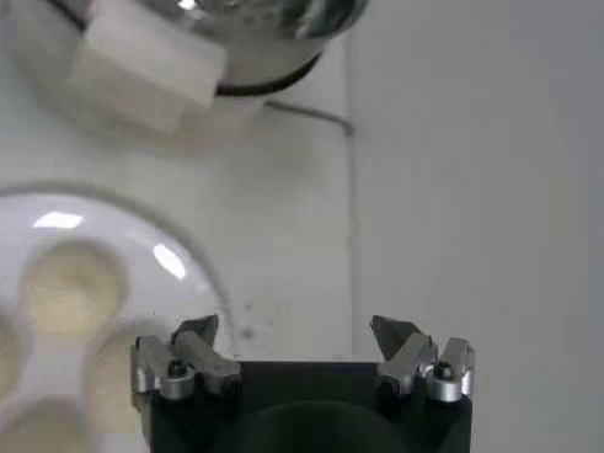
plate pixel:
(175,241)
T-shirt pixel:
no T-shirt in view
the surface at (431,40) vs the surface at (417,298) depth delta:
7cm
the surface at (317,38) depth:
33cm
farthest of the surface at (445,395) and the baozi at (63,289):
the baozi at (63,289)
